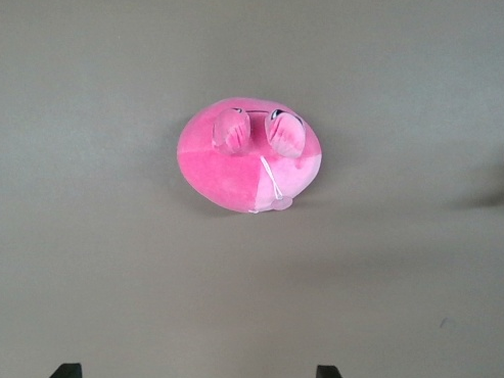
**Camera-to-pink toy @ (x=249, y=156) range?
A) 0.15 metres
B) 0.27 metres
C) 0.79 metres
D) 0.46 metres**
D

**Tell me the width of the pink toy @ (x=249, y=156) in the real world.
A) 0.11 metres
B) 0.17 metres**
B

